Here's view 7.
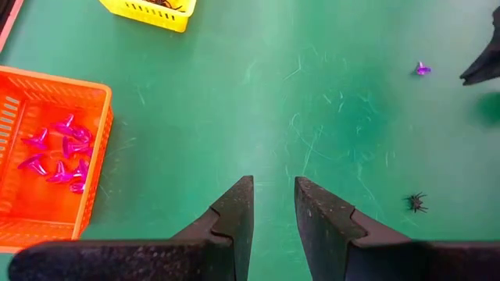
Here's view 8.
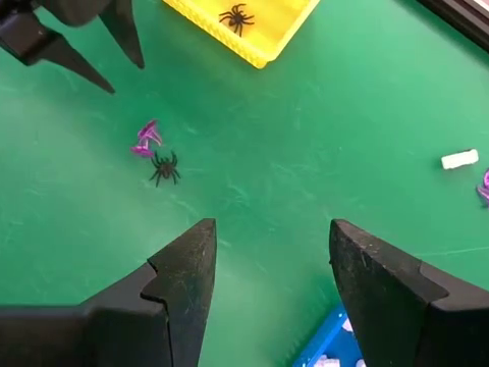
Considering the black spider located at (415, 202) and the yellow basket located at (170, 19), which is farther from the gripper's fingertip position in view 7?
the black spider
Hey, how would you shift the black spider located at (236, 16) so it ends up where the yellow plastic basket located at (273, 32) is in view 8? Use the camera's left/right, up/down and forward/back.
3.5 cm to the right, 1.5 cm down, 0.0 cm back
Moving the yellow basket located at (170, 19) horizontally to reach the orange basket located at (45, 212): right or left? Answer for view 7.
left
